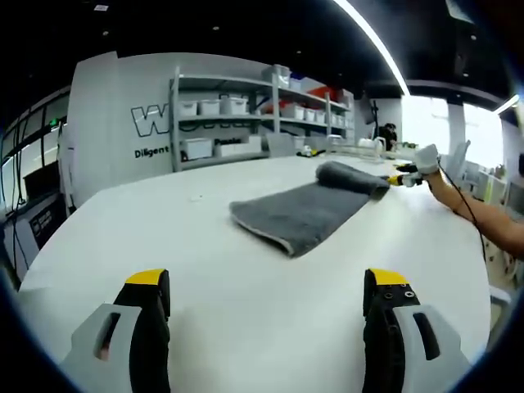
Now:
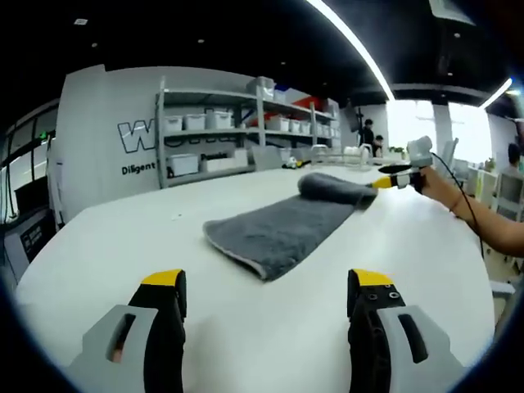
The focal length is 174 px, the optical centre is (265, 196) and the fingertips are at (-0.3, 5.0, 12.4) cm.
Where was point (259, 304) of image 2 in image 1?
[284, 280]
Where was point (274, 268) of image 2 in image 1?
[300, 246]
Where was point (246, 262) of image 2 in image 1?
[273, 239]
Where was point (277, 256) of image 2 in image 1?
[301, 235]
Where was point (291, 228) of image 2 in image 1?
[312, 212]
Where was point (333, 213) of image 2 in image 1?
[350, 200]
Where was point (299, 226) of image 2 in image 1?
[319, 210]
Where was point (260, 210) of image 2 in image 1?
[282, 194]
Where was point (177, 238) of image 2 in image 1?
[201, 218]
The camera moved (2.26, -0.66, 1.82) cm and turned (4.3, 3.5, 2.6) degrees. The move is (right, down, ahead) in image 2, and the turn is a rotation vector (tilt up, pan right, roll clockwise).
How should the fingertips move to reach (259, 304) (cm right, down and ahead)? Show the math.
Same point in image 1: (284, 280)
Lens distortion: too large to triangulate
Depth by eye ~ 13.7 cm
Right of the camera ~ -0.5 cm
Down from the camera ~ 10.0 cm
Offset = (right, down, depth) - fingertips = (-0.5, 10.0, 13.7) - (-0.3, 5.0, 12.4) = (-0.2, 5.0, 1.3) cm
If I closed now, would that point be between the fingertips? no
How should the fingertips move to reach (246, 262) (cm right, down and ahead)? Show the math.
Same point in image 1: (273, 239)
Lens distortion: too large to triangulate
Depth by eye ~ 19.0 cm
Right of the camera ~ -2.3 cm
Down from the camera ~ 7.7 cm
Offset = (right, down, depth) - fingertips = (-2.3, 7.7, 19.0) - (-0.3, 5.0, 12.4) = (-2.0, 2.7, 6.6) cm
If I closed now, would that point be between the fingertips? no
